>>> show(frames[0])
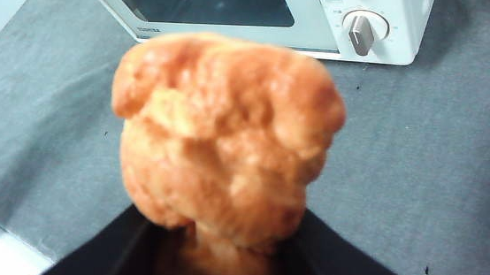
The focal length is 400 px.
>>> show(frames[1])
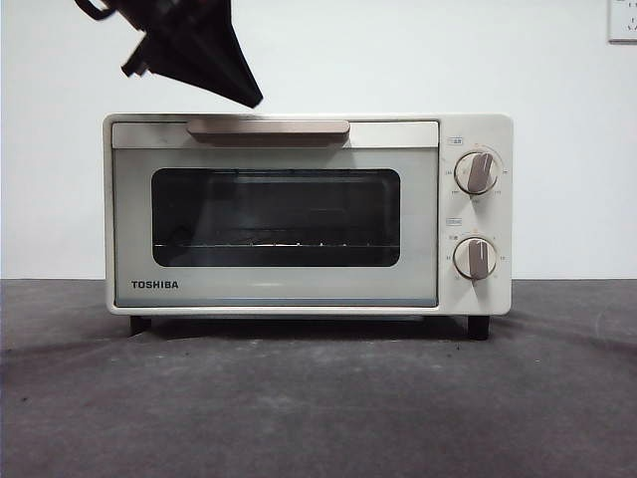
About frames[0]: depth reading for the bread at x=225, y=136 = 7.8 centimeters.
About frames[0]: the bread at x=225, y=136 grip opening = 4.7 centimeters.
